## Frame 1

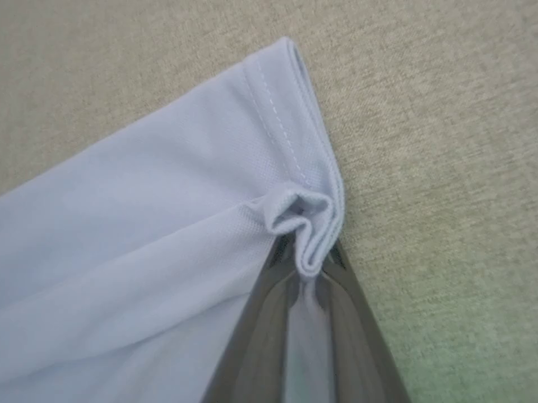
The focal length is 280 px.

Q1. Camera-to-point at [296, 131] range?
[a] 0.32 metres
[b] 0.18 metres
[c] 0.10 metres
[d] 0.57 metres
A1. c

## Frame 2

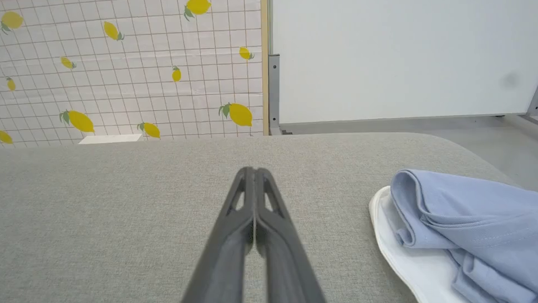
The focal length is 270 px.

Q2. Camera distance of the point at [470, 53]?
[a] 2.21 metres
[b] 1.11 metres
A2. b

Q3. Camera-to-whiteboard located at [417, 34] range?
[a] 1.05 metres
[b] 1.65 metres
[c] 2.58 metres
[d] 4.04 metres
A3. a

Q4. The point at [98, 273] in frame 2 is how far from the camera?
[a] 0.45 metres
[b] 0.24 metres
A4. b

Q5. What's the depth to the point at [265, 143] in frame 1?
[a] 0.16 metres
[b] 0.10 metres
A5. b

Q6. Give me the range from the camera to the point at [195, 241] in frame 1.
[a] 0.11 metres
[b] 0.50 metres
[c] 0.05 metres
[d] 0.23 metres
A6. a

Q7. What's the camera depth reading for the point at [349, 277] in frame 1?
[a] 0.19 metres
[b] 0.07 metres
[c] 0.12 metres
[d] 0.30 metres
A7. b

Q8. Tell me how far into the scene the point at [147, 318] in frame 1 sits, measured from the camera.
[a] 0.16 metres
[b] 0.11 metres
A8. b

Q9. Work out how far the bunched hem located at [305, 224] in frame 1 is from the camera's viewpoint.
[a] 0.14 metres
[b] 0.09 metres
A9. b

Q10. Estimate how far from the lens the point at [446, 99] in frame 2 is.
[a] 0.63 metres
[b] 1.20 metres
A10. b

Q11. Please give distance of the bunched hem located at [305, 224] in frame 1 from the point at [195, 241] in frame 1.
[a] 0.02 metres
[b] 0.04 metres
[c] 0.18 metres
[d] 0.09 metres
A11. b

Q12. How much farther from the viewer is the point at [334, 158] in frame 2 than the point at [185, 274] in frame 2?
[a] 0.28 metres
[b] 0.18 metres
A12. b

